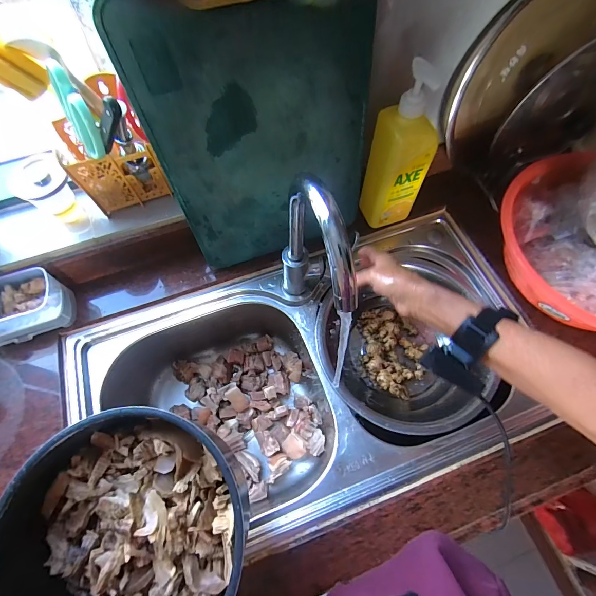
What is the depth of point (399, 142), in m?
0.502
